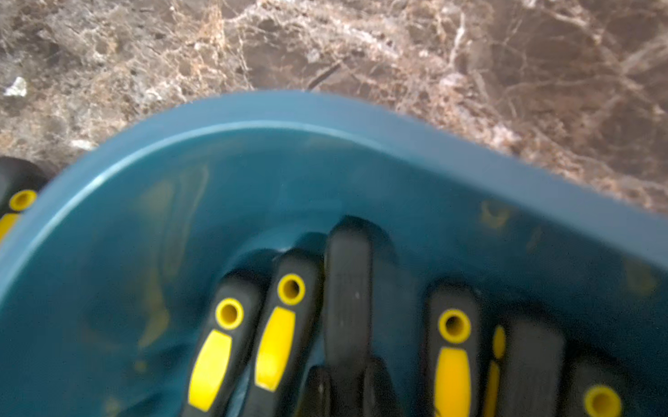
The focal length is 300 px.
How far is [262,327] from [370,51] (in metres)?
0.098

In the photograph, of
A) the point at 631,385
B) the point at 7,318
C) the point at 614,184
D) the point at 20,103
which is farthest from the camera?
the point at 20,103

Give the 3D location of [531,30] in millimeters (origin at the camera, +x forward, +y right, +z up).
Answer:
(108, 70, 59)

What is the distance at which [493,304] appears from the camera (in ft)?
0.291

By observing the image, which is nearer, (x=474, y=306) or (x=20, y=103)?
(x=474, y=306)

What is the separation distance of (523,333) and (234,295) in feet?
0.268

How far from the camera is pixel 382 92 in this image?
4.41 inches

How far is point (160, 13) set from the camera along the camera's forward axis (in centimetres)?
12.7

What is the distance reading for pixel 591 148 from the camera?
0.101 meters

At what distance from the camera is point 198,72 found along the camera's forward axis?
0.122 m

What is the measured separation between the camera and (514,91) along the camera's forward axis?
10.7cm

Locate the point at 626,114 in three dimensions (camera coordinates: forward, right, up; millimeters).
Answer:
(101, 98, 29)

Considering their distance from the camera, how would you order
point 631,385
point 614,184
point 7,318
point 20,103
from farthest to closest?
point 20,103 > point 614,184 > point 631,385 > point 7,318

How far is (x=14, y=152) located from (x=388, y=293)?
0.162 metres

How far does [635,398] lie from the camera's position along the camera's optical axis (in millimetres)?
80

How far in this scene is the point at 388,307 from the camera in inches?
3.82

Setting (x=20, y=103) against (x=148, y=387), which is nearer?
(x=148, y=387)

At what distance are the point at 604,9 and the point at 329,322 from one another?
137 mm

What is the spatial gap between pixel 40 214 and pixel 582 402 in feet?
0.398

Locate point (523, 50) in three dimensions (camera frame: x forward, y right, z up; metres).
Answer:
(0.108, 0.067, 0.052)

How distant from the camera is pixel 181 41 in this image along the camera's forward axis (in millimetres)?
124

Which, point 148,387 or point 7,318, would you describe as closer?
point 7,318

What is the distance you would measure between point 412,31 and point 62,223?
0.117 m
